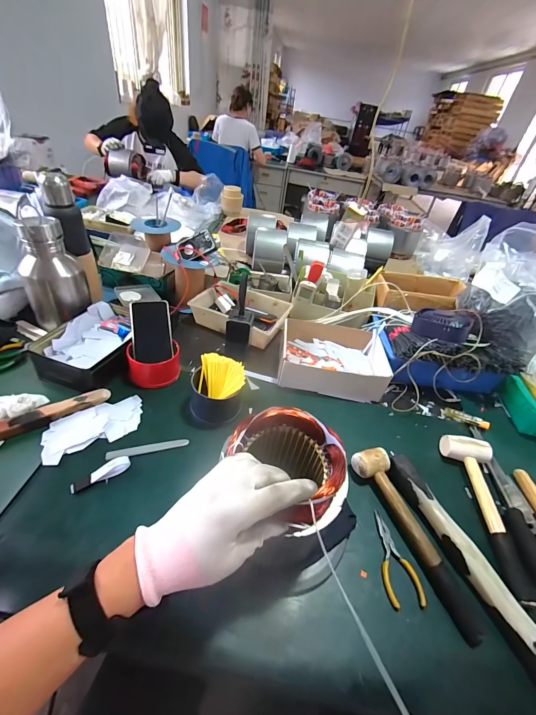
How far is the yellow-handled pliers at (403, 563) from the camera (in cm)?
43.8
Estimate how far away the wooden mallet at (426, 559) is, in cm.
45.8
